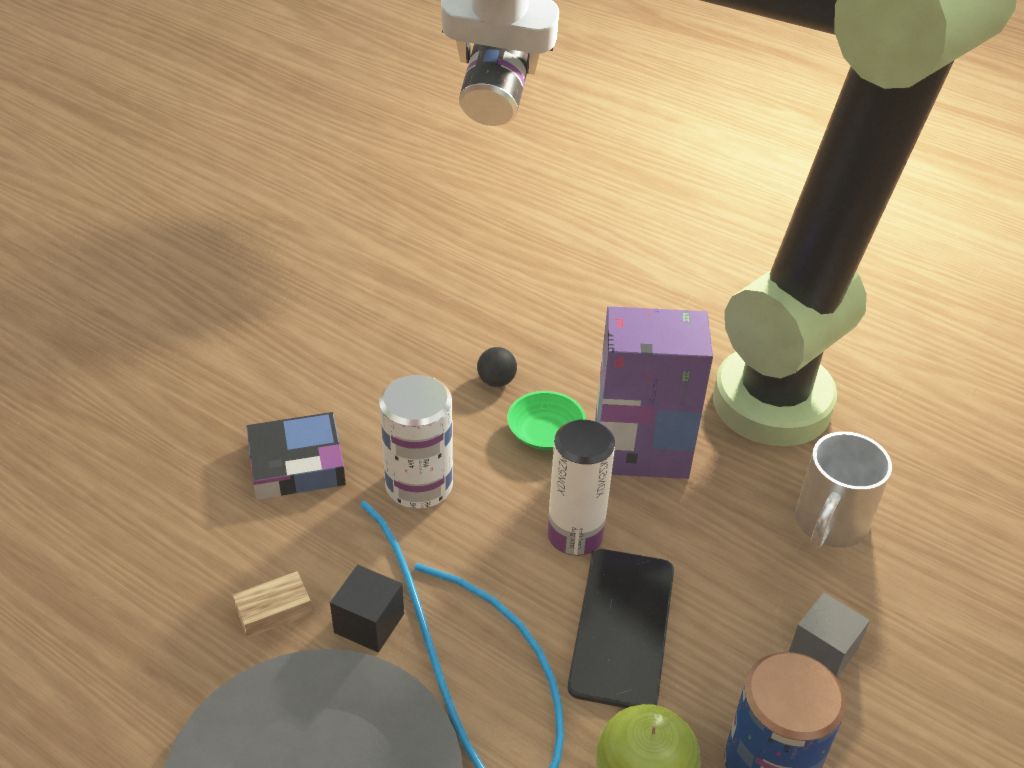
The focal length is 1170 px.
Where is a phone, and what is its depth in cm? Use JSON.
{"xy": [622, 630], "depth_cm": 101.8}
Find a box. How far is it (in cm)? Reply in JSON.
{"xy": [654, 388], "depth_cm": 107.6}
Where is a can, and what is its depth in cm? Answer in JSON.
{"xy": [417, 441], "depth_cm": 105.3}
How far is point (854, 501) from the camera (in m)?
1.056
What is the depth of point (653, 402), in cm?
108.8
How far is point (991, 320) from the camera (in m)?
1.350
